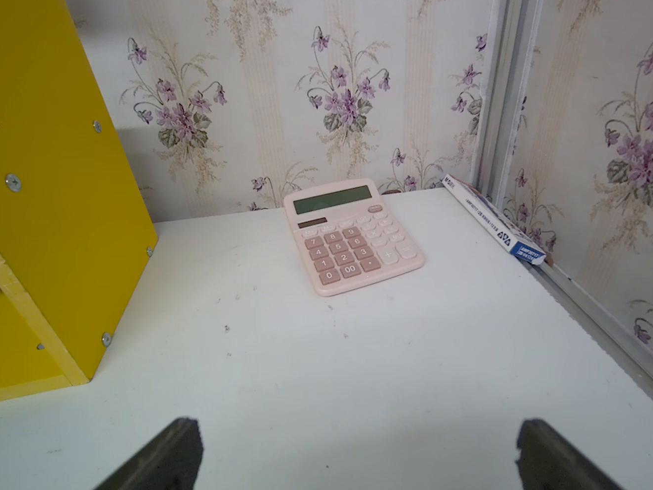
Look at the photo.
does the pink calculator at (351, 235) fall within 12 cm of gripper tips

No

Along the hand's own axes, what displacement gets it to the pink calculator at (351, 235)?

0.3 cm left; 6.6 cm down; 26.9 cm forward

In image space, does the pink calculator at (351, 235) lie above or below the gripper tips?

Above

